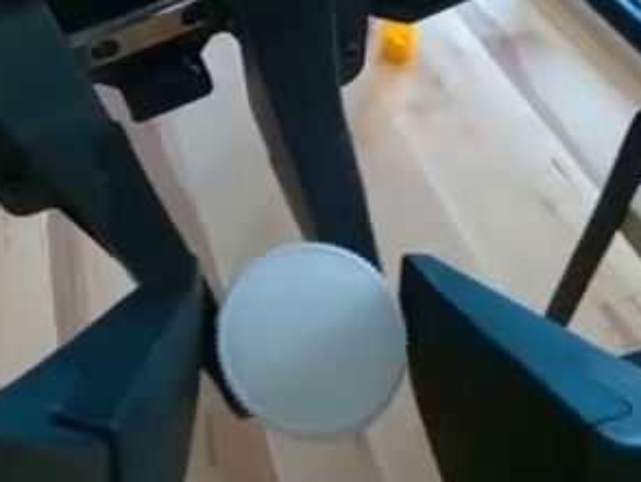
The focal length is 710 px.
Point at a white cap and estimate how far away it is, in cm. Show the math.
Position in the image: (310, 328)
Edge pixels: (311, 243), (311, 435)
Apparent span = 435 − 243 = 192 px
Real span ≈ 2.5 cm
Distance = focal length × real span / apparent span = 710 × 2.5 / 192 = 9.2 cm
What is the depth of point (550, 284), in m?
0.36
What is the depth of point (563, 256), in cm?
37.6
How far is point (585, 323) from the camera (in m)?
0.35
